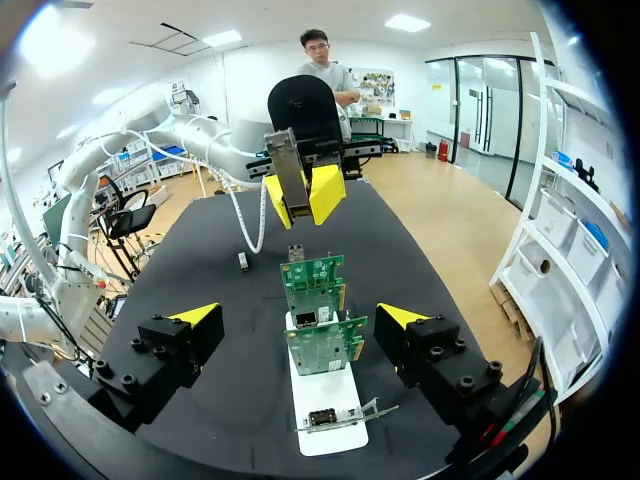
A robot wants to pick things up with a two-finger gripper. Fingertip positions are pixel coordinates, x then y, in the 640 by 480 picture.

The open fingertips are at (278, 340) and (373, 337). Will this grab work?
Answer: Yes

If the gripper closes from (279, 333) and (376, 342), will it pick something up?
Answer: Yes

